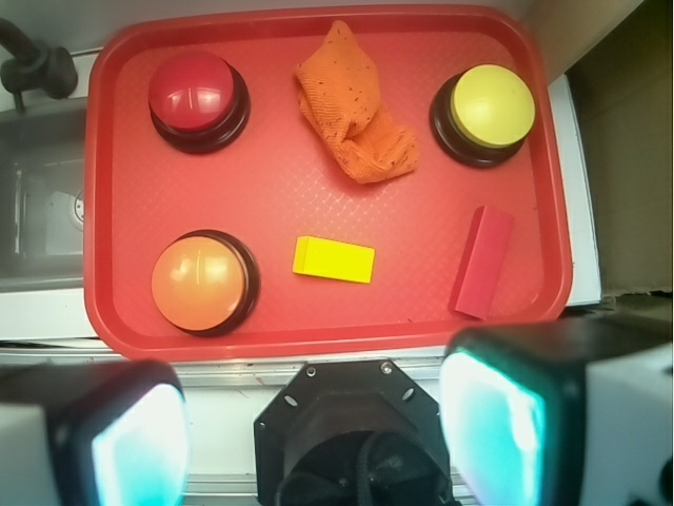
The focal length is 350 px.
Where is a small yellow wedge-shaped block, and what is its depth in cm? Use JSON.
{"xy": [332, 259], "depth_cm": 28.7}
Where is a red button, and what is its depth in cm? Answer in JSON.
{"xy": [197, 99], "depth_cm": 27.7}
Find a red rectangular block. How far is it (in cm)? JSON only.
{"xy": [482, 261], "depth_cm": 28.9}
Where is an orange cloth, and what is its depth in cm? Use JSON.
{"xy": [352, 106], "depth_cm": 27.5}
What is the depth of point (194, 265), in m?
0.261
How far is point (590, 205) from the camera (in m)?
0.315
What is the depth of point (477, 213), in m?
0.298
